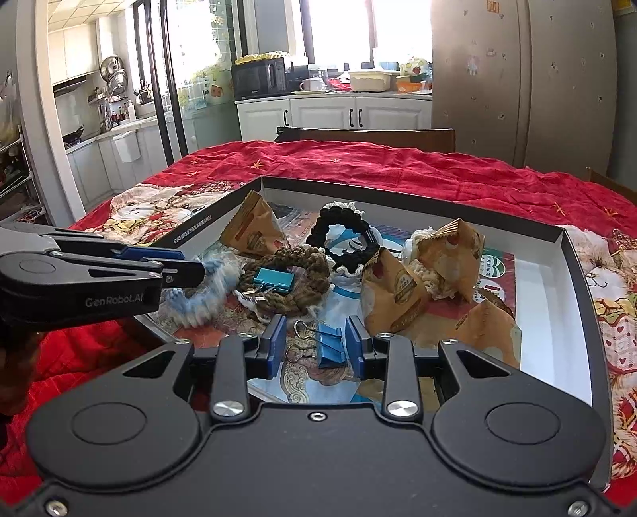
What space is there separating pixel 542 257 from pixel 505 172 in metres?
0.25

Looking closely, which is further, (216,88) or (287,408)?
(216,88)

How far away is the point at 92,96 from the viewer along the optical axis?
2596 millimetres

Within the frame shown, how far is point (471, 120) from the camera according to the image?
1063mm

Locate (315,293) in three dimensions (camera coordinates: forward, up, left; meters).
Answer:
(0.186, -0.027, 0.001)

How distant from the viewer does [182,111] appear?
5.481 ft

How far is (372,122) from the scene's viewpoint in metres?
1.60

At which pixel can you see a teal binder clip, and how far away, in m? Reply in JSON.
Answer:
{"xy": [273, 278], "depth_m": 0.203}

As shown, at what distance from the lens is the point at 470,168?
0.41m

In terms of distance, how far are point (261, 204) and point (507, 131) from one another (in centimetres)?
124.6

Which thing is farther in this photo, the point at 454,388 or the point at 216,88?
the point at 216,88

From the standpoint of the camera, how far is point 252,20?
1.80 m

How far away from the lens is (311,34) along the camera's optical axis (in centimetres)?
183.7

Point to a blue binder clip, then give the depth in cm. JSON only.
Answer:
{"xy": [328, 346], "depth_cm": 15.8}

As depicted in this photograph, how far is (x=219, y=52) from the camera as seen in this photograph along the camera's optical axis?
69.93 inches

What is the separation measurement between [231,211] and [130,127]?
112.43 inches

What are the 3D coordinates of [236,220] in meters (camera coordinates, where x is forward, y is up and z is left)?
(0.240, 0.025, 0.067)

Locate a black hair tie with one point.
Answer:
[342,247]

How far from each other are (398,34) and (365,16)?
0.937ft

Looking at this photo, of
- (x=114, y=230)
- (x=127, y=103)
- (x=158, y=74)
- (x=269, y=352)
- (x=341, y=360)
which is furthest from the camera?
(x=127, y=103)

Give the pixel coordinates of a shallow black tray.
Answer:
(579, 286)

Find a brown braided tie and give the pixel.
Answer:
[294, 282]
